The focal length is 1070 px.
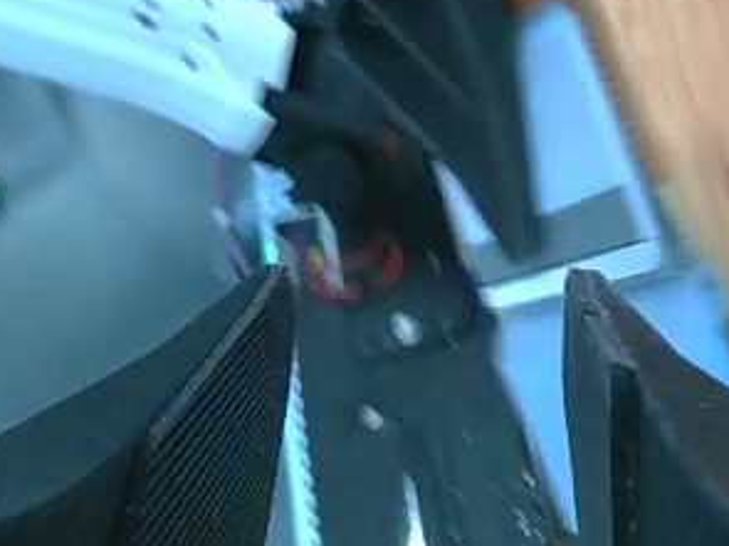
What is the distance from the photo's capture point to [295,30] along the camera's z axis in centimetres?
51.1

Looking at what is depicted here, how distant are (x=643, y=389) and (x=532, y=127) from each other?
14.9 cm

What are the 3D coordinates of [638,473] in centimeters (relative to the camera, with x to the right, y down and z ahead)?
(2.0, 1.5, 7.9)

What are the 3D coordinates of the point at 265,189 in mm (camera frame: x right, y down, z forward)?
(-60, -54, 673)

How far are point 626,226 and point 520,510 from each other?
34.1 centimetres

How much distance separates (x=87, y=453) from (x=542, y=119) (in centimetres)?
16.8

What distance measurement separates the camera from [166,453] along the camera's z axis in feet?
0.287

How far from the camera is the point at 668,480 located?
77 millimetres

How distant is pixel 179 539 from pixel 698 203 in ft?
1.664

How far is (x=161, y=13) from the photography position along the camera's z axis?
49.1cm

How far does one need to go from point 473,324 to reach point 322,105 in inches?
6.00

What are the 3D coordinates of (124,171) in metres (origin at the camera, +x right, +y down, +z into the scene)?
(-0.159, -0.070, 0.731)

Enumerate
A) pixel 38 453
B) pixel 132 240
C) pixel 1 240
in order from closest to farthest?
1. pixel 38 453
2. pixel 132 240
3. pixel 1 240

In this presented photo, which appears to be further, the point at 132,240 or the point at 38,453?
the point at 132,240

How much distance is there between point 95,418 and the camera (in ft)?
0.314

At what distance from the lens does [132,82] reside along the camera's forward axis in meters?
0.493

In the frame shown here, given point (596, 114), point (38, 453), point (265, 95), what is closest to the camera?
point (38, 453)

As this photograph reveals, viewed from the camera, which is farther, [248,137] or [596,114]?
[248,137]

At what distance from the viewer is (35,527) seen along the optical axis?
0.213 ft

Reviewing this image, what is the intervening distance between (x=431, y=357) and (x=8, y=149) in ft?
1.246

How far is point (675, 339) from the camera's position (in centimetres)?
22.0

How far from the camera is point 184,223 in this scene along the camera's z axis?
0.690m

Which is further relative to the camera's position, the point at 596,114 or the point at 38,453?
the point at 596,114
